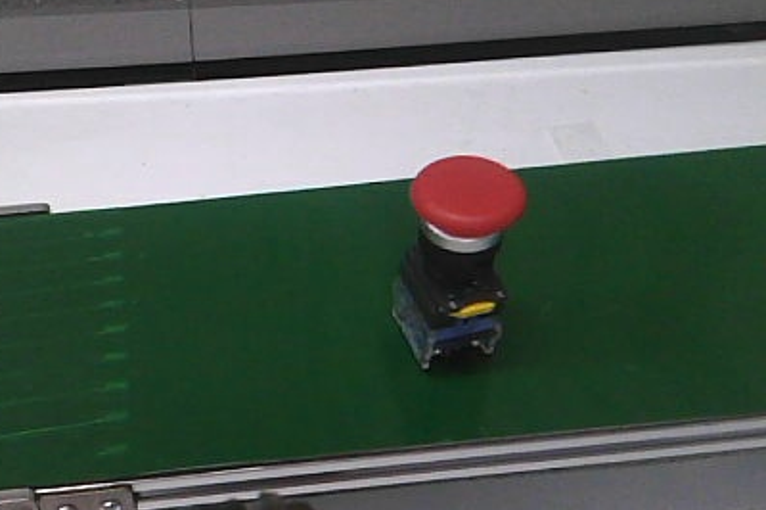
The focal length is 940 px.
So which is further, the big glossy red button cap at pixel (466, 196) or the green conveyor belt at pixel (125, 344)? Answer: The green conveyor belt
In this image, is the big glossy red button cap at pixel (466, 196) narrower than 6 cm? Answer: Yes
